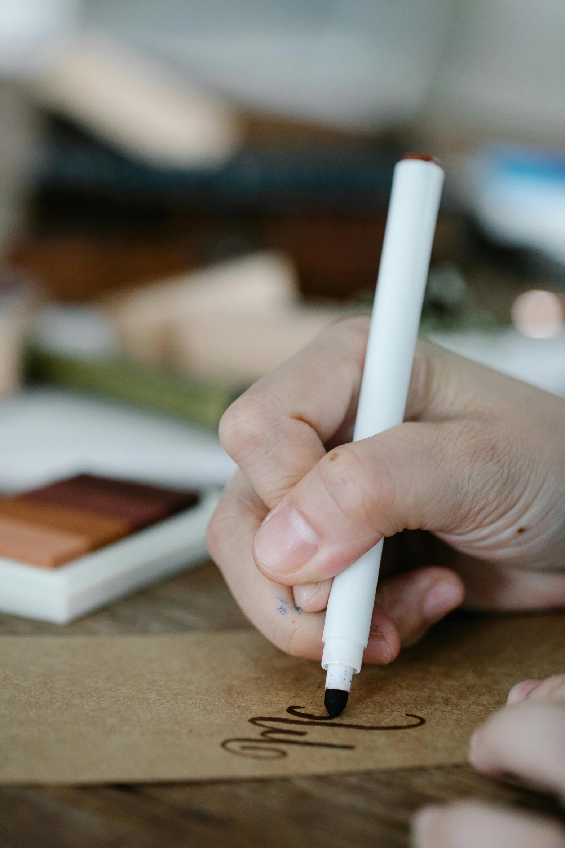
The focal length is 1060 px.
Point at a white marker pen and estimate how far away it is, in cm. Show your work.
Pixel: (385, 395)
Opposite edges: (335, 713), (423, 153)
Apparent size = sqrt((423 - 335)^2 + (713 - 153)^2) = 567 px
Physical size: about 13.2 cm
Distance = focal length * physical size / apparent size = 1060 * 13.2 / 567 = 24.7 cm
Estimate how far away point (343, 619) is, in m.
0.24
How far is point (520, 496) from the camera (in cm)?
26.4
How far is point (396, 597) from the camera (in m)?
0.27
